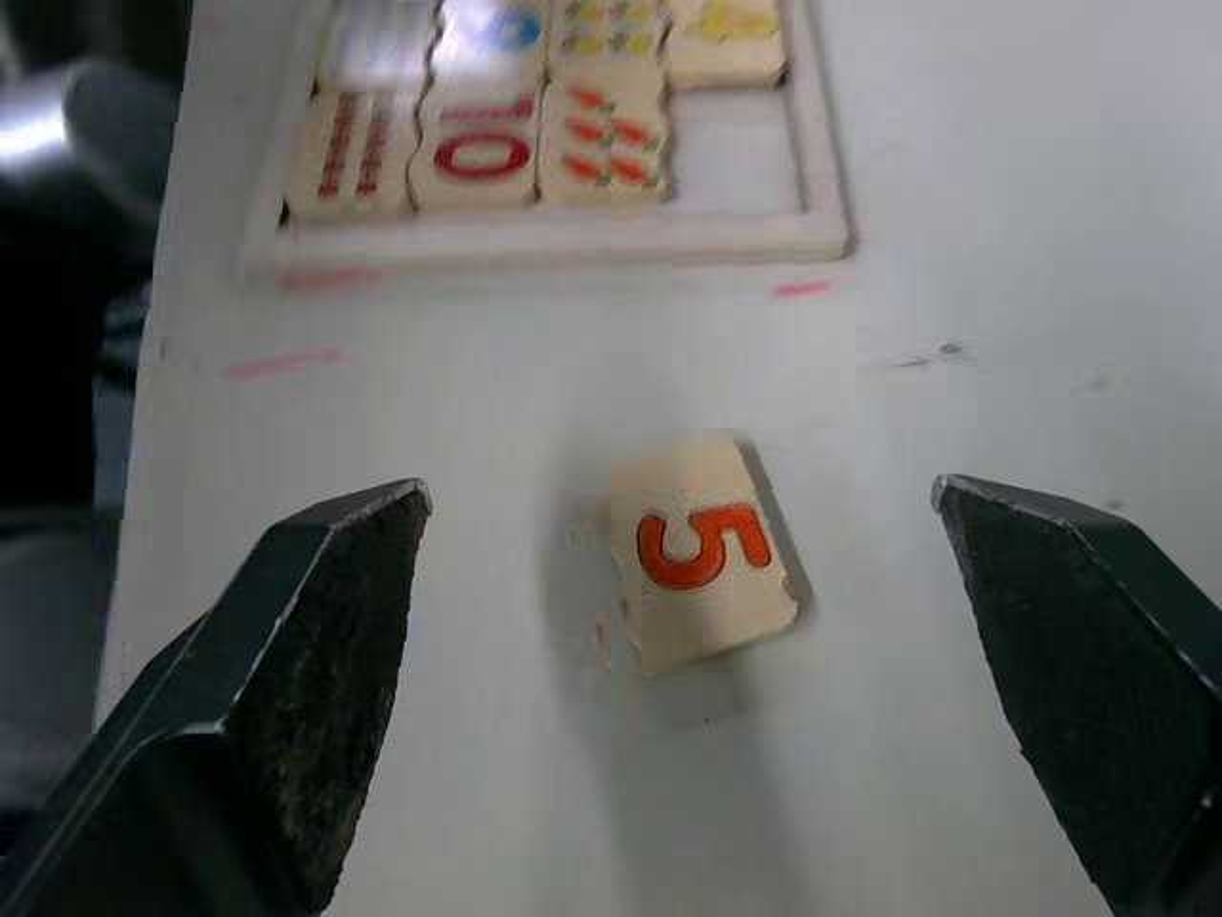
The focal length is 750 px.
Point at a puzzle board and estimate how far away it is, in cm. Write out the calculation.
Position in the image: (426, 148)
Endpoints: (270, 138), (828, 123)
Apparent size = sqrt((828 - 270)**2 + (138 - 123)**2) = 558 px
Actual size ~ 12.9 cm
Depth = focal length * actual size / apparent size = 750 * 12.9 / 558 = 17.3 cm
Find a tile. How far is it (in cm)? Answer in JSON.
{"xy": [358, 134], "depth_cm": 16.9}
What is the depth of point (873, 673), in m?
0.119
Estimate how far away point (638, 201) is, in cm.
15.9
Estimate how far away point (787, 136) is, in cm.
16.7
